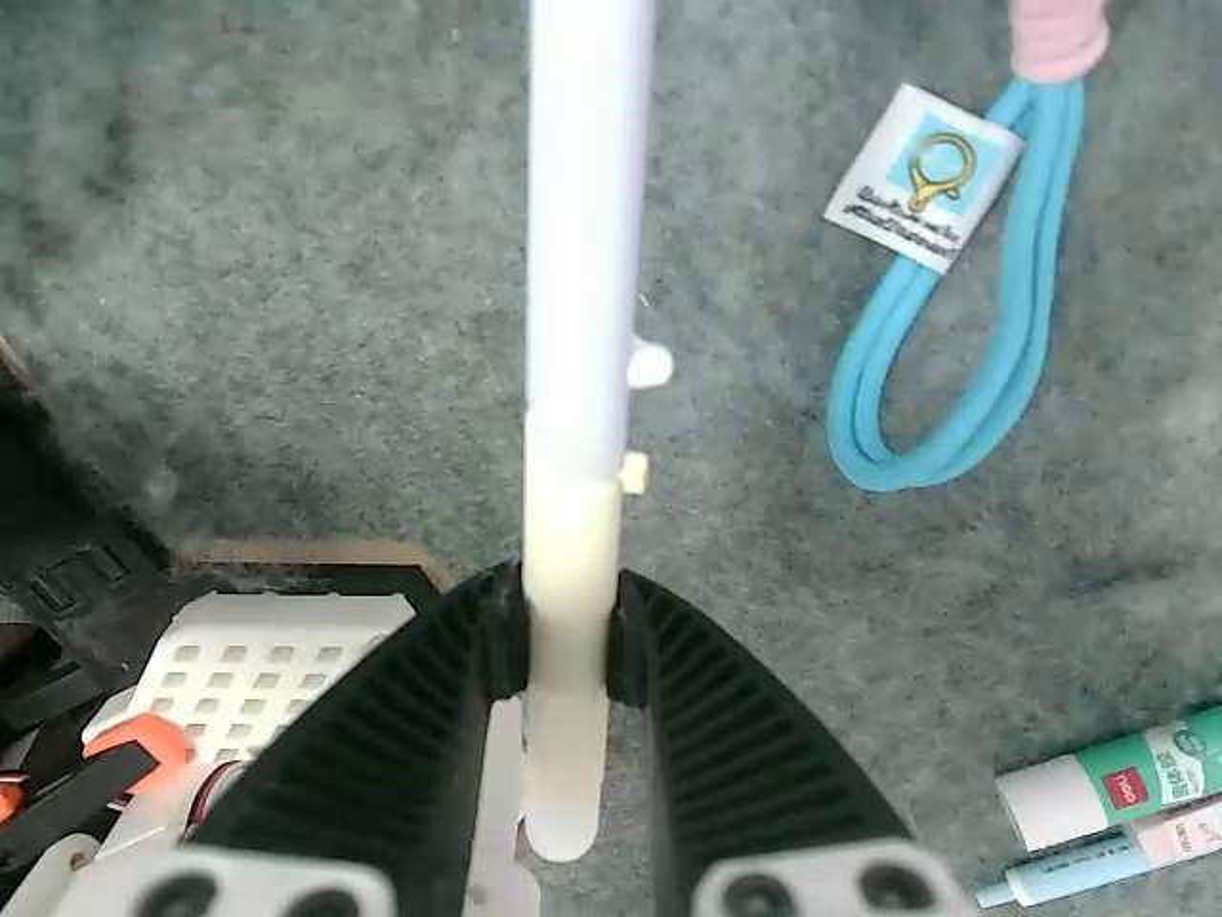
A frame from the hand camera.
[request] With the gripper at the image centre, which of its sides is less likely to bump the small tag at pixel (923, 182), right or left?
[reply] left
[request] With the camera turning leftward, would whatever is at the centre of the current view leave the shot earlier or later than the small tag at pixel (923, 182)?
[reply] later
